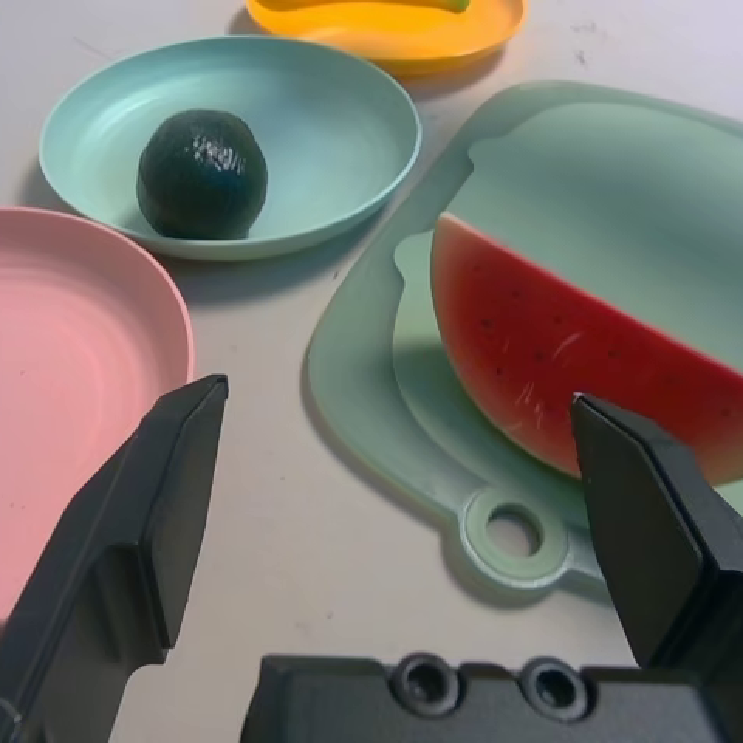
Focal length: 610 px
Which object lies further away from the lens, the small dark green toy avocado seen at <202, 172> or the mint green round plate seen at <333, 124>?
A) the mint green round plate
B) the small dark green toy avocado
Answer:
A
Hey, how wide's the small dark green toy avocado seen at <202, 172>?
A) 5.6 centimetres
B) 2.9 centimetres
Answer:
A
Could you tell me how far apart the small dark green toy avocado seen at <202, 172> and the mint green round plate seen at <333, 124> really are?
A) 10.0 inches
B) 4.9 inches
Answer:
B
